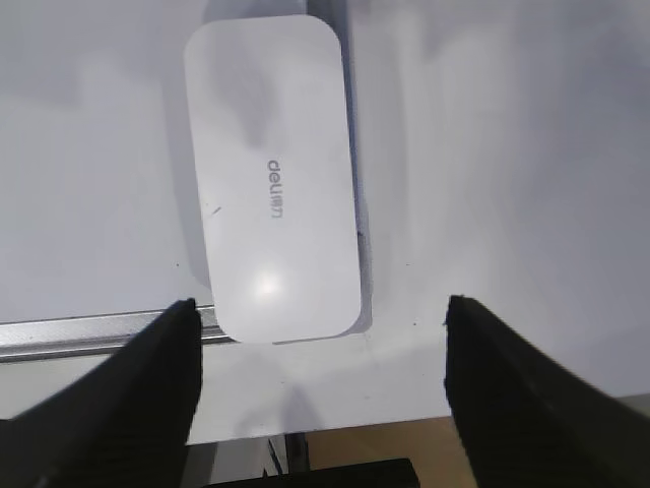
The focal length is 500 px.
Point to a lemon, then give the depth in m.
I can't tell, because I don't see any lemon.
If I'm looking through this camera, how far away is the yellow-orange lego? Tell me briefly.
There isn't a yellow-orange lego in this view.
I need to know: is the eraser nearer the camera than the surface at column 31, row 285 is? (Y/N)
Y
